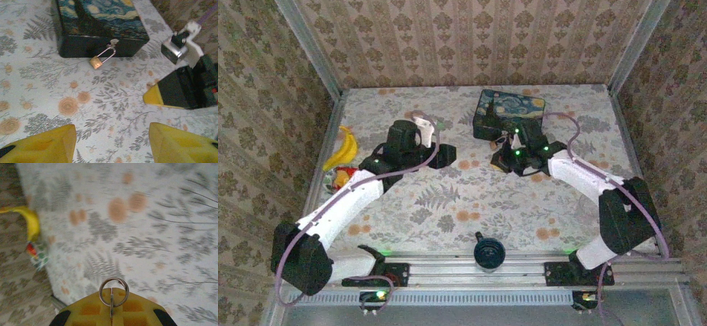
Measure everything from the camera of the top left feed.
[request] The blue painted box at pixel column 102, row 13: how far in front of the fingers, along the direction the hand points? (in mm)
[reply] ~312 mm.
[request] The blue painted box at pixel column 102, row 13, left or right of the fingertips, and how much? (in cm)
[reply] 2.2 cm left.
